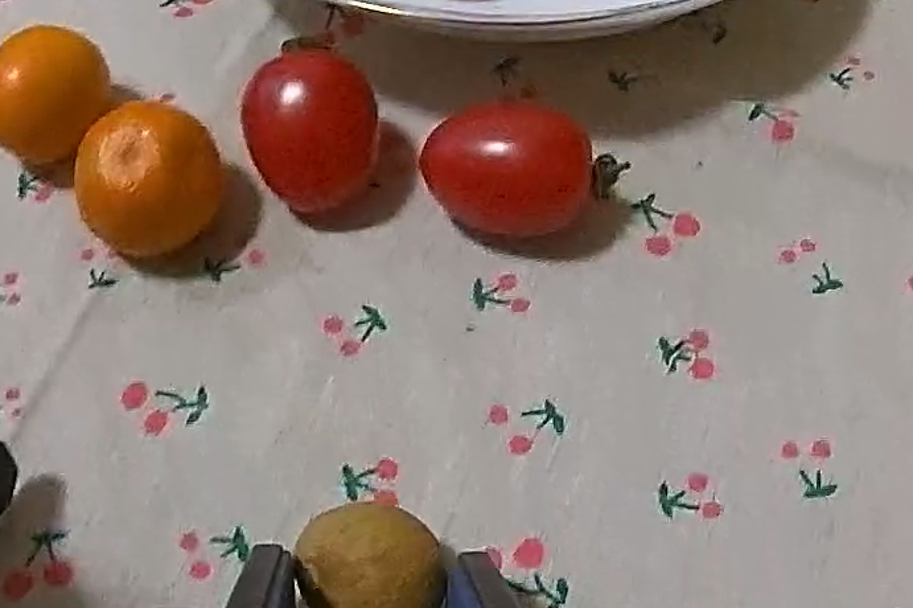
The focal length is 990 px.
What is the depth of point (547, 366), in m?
0.199
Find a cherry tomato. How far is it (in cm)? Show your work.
Position in the image: (307, 115)
Edges: (278, 56), (349, 199)
Apparent size = √((349 - 278)² + (199 - 56)²) = 160 px
Actual size ≈ 3.6 cm
Depth = focal length · actual size / apparent size = 990 · 3.6 / 160 = 22.3 cm
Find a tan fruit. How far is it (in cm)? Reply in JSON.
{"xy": [366, 562], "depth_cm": 14.0}
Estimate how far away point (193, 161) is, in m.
0.207
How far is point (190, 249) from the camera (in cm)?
22.4
